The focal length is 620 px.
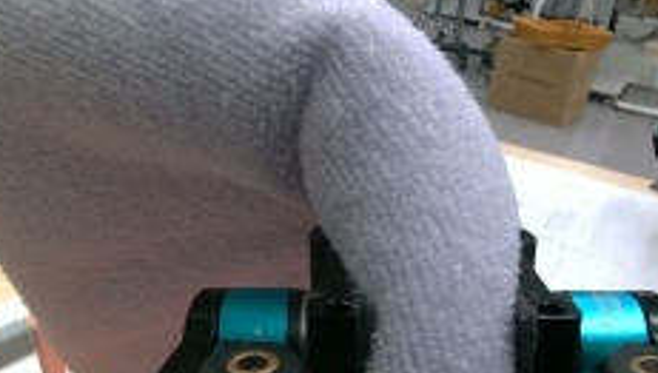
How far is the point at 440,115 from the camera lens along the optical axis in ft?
0.270

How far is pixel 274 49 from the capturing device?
83mm

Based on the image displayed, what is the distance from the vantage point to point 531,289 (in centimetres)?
8.2

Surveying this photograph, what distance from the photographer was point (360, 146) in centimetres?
8.1

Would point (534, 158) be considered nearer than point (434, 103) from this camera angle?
No

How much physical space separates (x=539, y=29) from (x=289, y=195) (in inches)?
119.50

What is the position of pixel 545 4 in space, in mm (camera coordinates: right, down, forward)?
(1280, -1069, 3682)

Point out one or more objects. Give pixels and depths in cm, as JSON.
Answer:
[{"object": "thick towel", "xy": [209, 155], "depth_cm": 9.0}]

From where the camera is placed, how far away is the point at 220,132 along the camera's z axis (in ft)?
0.284

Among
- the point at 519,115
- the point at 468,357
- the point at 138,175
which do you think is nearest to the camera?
the point at 468,357

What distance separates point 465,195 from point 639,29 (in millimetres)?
5188

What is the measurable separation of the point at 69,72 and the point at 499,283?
0.064 metres

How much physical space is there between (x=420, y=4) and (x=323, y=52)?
5133mm

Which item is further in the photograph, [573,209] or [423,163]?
[573,209]

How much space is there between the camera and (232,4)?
85 millimetres

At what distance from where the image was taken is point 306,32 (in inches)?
3.27

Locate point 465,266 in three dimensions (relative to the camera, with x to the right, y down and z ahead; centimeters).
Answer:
(1.8, 1.0, 7.8)

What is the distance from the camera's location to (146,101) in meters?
0.087
